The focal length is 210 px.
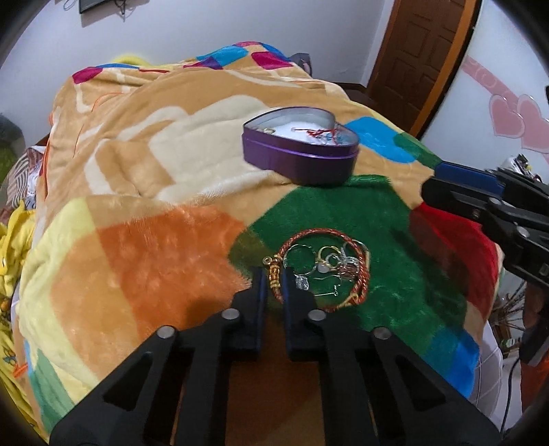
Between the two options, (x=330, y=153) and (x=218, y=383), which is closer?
(x=218, y=383)

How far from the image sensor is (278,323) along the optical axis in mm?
102

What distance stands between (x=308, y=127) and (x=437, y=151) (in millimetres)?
1148

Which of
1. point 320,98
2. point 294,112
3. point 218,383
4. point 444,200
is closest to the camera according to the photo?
point 218,383

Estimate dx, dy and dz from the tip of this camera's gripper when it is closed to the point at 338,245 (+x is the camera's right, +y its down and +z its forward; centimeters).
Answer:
(4.4, -1.8, 0.8)

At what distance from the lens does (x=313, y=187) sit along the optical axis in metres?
0.17

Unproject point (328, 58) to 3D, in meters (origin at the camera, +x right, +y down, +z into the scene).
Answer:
(0.456, -1.390, 1.363)

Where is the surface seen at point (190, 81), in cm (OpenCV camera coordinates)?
(-12.1, -20.1, 23.6)

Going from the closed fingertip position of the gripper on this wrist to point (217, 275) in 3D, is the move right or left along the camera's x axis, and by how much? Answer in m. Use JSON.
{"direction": "left", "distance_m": 0.029}

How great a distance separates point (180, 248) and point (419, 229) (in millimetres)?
186

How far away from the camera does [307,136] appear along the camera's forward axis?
182mm

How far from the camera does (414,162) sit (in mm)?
212

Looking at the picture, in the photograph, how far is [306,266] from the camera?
0.13 metres

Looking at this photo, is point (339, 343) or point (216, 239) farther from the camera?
point (216, 239)

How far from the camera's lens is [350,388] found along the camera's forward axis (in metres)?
0.04

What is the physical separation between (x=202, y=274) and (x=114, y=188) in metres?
0.12

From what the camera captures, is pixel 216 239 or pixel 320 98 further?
pixel 320 98

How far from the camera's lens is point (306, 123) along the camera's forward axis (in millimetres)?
205

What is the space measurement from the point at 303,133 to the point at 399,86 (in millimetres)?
1952

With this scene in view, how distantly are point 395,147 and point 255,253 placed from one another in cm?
22.3

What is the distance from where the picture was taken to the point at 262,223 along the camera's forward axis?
0.481ft

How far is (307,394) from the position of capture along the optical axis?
0.240 ft

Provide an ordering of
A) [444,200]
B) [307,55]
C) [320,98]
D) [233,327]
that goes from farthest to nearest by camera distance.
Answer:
[307,55] > [320,98] > [444,200] > [233,327]

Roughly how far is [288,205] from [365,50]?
7.171 ft

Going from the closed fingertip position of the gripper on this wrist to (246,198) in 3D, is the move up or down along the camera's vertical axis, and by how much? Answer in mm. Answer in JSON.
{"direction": "up", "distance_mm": 52}

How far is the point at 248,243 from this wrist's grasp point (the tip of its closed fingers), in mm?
27

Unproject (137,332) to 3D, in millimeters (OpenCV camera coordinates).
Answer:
(-59, 48, 67)
